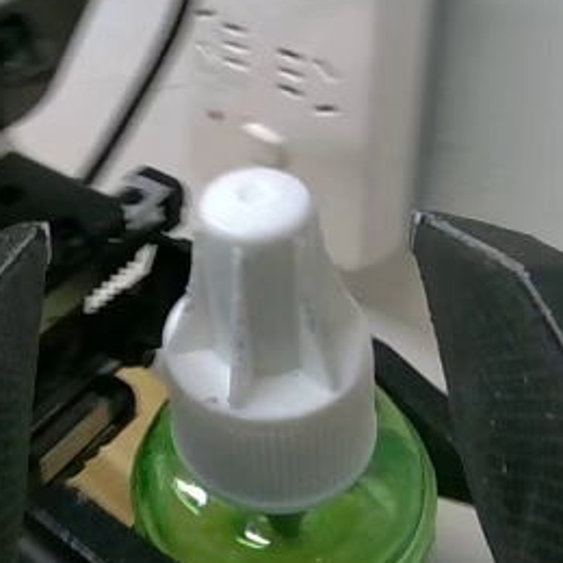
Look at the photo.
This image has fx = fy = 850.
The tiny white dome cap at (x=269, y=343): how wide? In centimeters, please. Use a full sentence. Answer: Measured across, the tiny white dome cap at (x=269, y=343) comes to 2.9 cm.
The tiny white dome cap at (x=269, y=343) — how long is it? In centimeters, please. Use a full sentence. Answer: The span of the tiny white dome cap at (x=269, y=343) along its longest direction is 4.8 cm.
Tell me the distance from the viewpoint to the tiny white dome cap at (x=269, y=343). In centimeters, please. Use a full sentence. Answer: The z-distance from the camera to the tiny white dome cap at (x=269, y=343) is 11.0 cm.
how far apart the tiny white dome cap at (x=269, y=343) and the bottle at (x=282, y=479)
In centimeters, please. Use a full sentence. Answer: The tiny white dome cap at (x=269, y=343) and the bottle at (x=282, y=479) sit about 2.1 cm from each other.
